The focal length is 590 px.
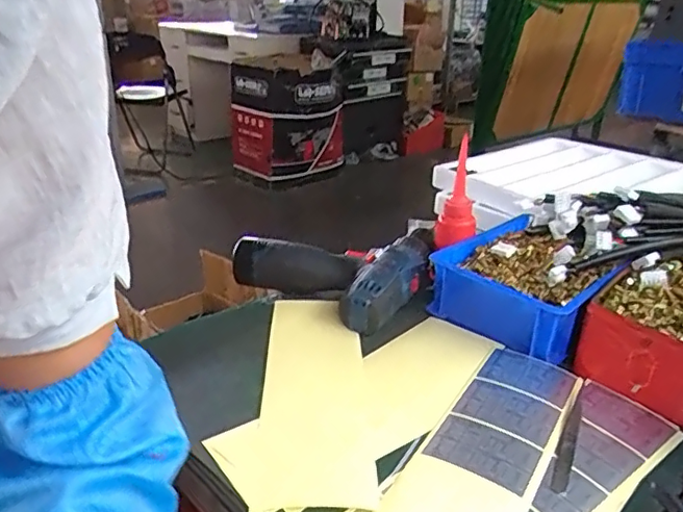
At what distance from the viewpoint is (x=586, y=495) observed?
0.406 m

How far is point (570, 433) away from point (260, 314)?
0.319 m

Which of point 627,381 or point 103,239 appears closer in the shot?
point 103,239

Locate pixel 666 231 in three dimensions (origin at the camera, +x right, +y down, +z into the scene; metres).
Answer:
(0.326, -0.024, 0.588)

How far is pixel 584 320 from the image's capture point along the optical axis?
52.3 cm

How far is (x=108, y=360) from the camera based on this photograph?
0.326 meters

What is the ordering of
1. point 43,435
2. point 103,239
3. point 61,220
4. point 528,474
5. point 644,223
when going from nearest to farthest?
point 61,220 → point 103,239 → point 43,435 → point 528,474 → point 644,223

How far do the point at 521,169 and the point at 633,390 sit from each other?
30.44 inches

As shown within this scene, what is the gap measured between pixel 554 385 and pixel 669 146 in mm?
1218

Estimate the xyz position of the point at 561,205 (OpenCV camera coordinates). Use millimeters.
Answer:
(232, -53, 619)

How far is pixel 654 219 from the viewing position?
58.3 cm

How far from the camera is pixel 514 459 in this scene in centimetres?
42.9

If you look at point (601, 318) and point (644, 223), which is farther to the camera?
point (644, 223)

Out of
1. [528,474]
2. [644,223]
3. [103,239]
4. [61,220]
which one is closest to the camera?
[61,220]

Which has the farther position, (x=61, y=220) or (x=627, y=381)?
(x=627, y=381)

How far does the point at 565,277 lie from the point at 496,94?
155.1 cm

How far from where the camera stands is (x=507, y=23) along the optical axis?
198.1 cm

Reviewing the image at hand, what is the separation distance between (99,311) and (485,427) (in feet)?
0.995

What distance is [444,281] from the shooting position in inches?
23.10

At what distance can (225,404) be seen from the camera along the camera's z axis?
0.475 meters

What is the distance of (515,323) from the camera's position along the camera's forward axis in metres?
0.546

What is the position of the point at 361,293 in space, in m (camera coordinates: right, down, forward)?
(0.020, 0.037, 0.572)

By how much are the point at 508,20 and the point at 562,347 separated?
1.699m
